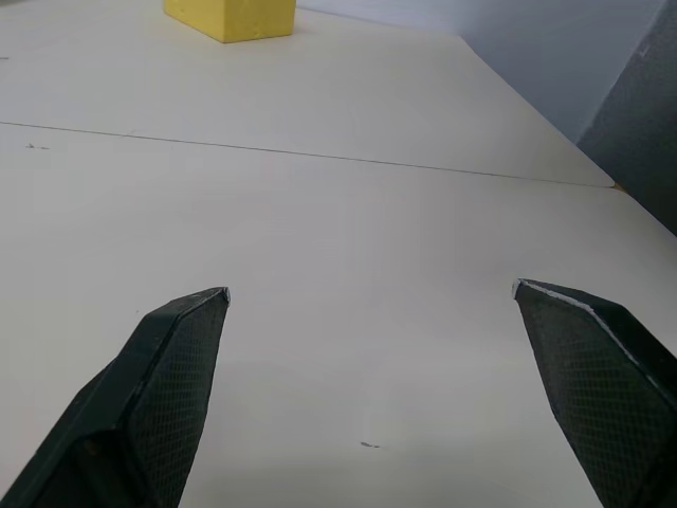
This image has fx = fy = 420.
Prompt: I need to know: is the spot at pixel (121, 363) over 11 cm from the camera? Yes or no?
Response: no

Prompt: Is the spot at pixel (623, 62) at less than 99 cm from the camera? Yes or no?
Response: yes

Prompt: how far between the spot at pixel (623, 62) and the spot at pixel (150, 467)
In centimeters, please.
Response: roughly 91.0 cm

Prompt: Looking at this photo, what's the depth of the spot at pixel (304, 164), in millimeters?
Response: roughly 263 mm

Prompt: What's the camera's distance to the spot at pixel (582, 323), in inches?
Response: roughly 3.0 in

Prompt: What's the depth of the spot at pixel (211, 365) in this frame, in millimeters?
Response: roughly 89 mm

